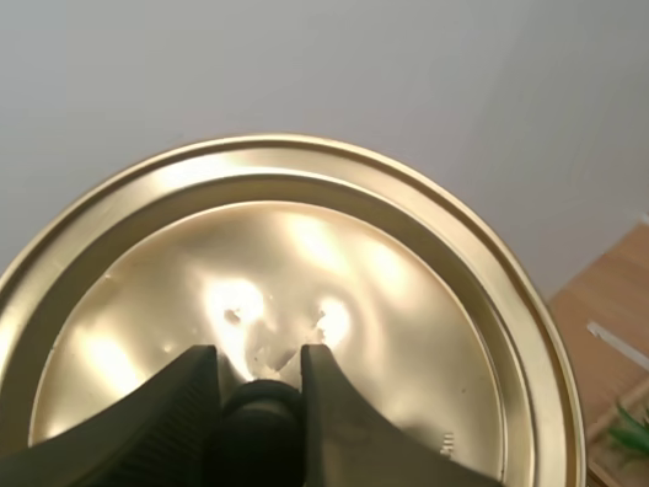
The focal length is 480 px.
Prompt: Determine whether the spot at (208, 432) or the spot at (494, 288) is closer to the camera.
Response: Pretty sure it's the spot at (208, 432).

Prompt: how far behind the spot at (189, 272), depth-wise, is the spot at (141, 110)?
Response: Around 5.9 in, I think.

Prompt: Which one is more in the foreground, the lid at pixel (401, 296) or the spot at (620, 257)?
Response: Going with the lid at pixel (401, 296).

